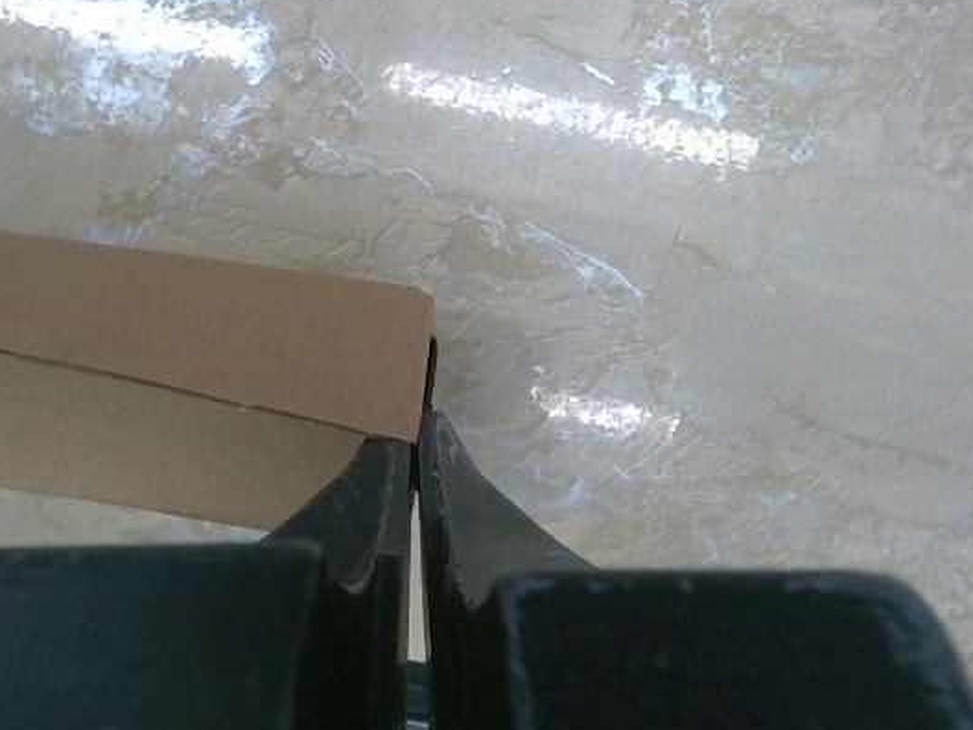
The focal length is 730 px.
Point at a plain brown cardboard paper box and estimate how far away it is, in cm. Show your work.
Location: (52, 365)
Opposite edges: (94, 499), (128, 249)
Size in pixels = √((128 − 94)² + (499 − 249)²) = 252 px
True size ≈ 6.0 cm
Depth = focal length × true size / size in pixels = 730 × 6.0 / 252 = 17.4 cm
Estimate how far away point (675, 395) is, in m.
0.260
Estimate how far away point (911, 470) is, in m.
0.264
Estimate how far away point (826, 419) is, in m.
0.261
